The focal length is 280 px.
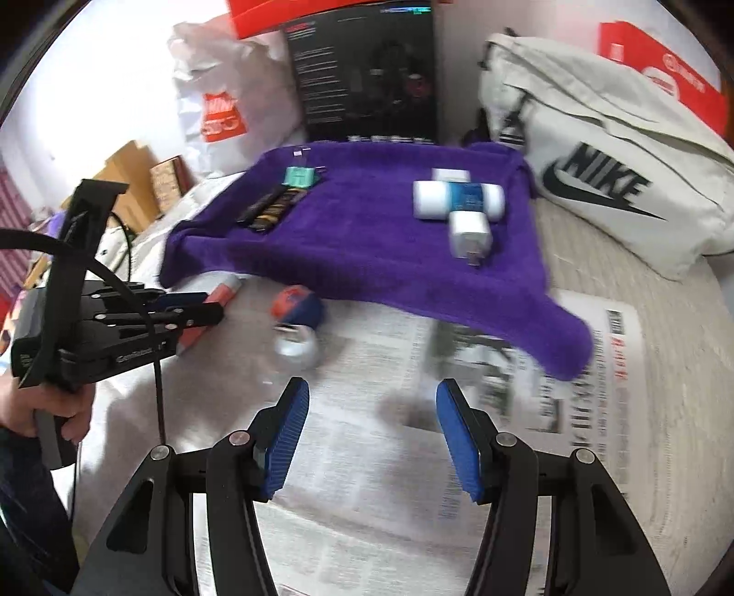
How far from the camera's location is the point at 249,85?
268mm

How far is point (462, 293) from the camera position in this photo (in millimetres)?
163

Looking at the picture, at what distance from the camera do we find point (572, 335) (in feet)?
0.446

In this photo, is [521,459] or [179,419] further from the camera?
[179,419]

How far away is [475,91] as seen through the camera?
324 mm

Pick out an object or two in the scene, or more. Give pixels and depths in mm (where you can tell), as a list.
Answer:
- grey Nike bag (619, 169)
- black box (367, 73): 279 mm
- newspaper (367, 458): 140 mm

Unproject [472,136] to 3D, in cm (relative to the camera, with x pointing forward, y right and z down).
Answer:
(34.7, 14.9, -26.1)

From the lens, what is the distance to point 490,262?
8.20 inches

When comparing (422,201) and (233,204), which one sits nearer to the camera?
(422,201)

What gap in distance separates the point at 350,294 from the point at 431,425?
105 mm

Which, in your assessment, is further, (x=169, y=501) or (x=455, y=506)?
(x=455, y=506)

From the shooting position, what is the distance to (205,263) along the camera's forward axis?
24.8 cm

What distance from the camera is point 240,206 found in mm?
300

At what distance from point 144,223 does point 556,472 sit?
1.070m

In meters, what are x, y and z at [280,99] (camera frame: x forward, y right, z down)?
(0.321, -0.139, -0.318)

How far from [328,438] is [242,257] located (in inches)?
6.41

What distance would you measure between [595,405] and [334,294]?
201 mm

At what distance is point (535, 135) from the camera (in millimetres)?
213
